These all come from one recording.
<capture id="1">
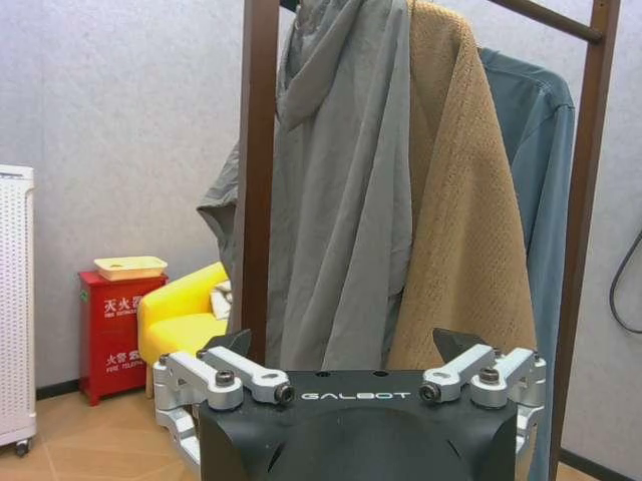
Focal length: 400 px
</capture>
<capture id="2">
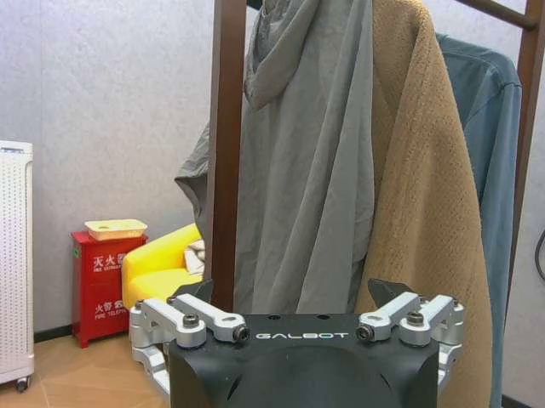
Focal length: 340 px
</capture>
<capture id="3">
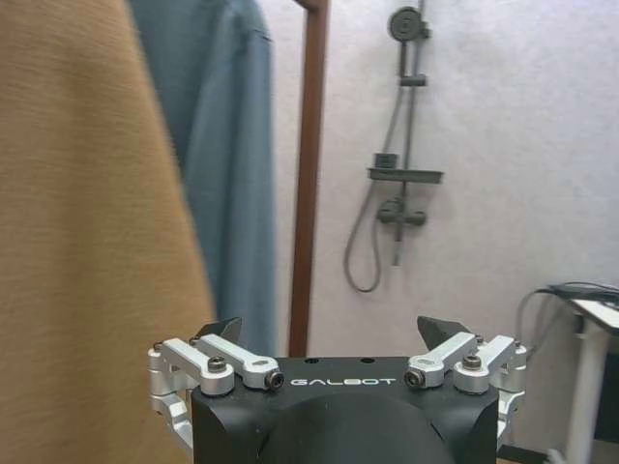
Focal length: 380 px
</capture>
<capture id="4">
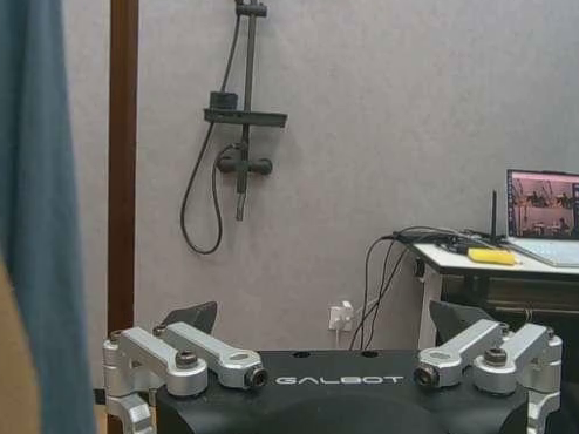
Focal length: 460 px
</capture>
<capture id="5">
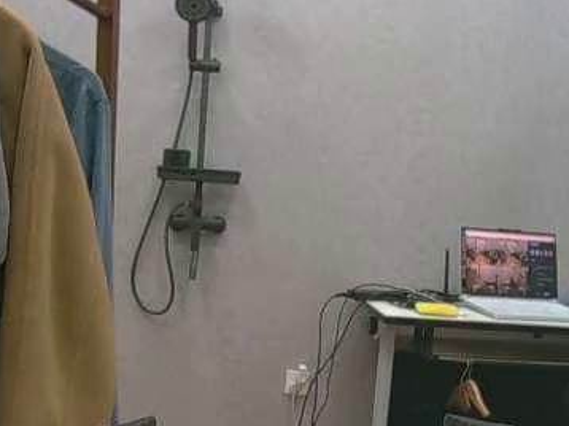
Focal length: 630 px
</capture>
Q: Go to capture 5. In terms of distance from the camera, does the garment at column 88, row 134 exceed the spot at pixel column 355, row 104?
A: No
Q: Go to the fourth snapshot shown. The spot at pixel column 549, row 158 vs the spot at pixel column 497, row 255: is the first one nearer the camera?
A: No
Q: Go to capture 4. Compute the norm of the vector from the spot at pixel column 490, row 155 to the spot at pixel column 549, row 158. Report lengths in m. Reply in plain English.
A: I'd say 0.22 metres.
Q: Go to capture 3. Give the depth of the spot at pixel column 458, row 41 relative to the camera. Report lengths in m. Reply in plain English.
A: 1.44 metres from the camera.
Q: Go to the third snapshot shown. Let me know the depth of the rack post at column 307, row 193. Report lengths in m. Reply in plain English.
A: Maybe 0.81 metres.
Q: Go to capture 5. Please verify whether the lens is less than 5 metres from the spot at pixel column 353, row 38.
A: Yes
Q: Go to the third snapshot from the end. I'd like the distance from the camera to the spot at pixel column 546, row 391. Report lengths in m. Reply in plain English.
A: 1.44 metres, roughly.
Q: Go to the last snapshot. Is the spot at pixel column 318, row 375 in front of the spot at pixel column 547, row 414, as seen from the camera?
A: No
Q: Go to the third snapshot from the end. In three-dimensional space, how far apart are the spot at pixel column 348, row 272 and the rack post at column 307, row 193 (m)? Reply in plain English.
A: roughly 0.88 metres
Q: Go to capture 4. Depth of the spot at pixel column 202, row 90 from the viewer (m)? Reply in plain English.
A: It's 1.62 metres away.
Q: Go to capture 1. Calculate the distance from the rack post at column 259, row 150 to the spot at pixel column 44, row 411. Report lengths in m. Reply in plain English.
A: 1.70 metres or so.
